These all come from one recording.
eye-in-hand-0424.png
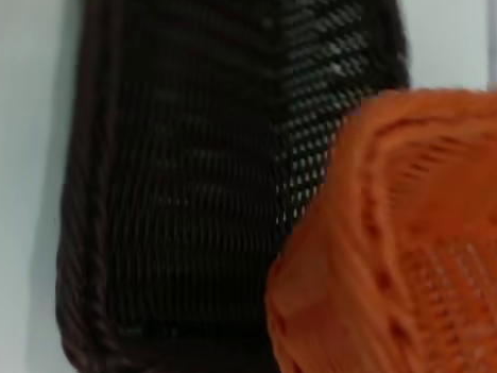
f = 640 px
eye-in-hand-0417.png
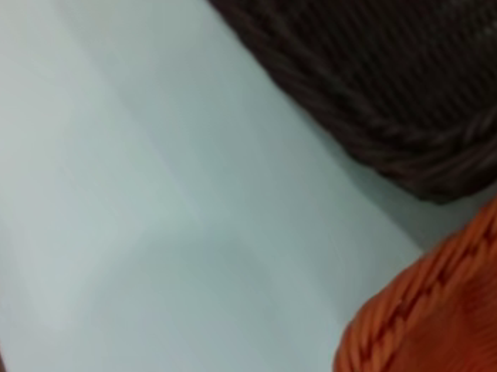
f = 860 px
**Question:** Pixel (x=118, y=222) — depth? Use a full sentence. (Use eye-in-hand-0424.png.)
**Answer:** The estimated depth of pixel (x=118, y=222) from the camera is 346 millimetres.

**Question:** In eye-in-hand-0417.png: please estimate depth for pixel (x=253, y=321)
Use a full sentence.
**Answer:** The distance between the camera and pixel (x=253, y=321) comes out to 352 millimetres.

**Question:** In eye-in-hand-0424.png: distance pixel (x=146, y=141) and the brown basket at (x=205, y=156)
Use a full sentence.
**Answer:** The straight-line distance between pixel (x=146, y=141) and the brown basket at (x=205, y=156) is 42 millimetres.

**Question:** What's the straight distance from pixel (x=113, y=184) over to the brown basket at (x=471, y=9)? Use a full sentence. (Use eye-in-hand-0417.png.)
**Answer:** Pixel (x=113, y=184) and the brown basket at (x=471, y=9) sit about 190 millimetres from each other.

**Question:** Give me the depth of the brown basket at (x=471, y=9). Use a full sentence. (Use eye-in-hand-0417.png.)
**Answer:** The brown basket at (x=471, y=9) has a depth from the camera of 414 millimetres.

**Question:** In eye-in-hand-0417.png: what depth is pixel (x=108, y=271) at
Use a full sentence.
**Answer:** Measured from the camera, pixel (x=108, y=271) is 369 millimetres away.

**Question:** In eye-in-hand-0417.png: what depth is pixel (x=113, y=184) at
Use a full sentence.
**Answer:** The distance from the camera to pixel (x=113, y=184) is 389 millimetres.

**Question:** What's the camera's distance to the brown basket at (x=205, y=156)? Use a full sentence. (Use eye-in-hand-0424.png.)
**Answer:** Judging by eye, the brown basket at (x=205, y=156) is 394 millimetres from the camera.

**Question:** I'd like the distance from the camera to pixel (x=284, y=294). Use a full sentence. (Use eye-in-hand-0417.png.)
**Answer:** The depth of pixel (x=284, y=294) is 356 millimetres.

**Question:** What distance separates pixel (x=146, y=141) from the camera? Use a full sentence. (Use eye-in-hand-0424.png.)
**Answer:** Measured from the camera, pixel (x=146, y=141) is 368 millimetres away.

